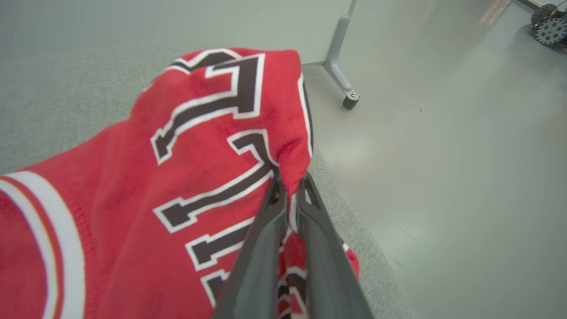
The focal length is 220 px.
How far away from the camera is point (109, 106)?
201mm

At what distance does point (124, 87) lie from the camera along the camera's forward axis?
219 mm

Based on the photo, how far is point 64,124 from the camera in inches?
7.08

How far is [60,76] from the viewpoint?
21.3cm

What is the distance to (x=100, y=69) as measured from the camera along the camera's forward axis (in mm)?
229

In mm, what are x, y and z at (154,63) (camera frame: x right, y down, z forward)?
(-149, -112, 250)

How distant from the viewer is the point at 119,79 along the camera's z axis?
223mm

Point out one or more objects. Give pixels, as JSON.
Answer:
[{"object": "floor", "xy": [442, 177]}]

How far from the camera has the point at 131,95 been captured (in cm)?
21.3

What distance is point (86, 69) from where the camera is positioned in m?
0.225

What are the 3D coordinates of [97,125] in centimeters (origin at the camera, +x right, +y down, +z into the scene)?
(-16.2, -3.0, 18.6)
